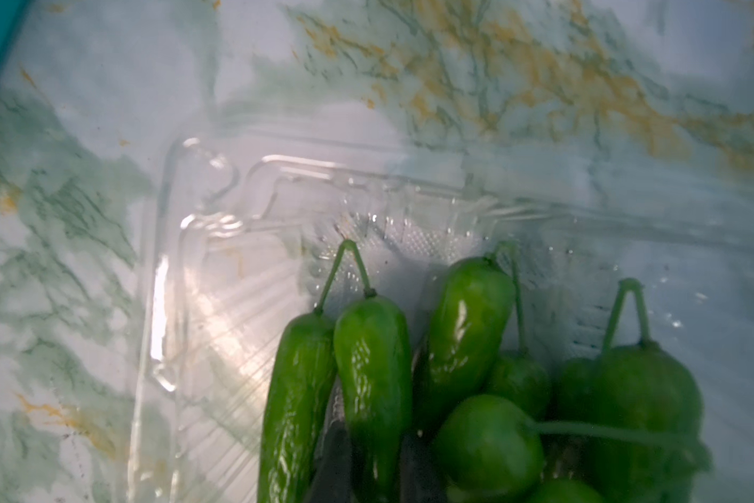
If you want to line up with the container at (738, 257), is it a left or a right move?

Right.

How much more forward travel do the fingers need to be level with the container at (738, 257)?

About 1.5 inches.

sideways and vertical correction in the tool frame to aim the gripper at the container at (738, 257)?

4.6 inches right and 1.4 inches up.

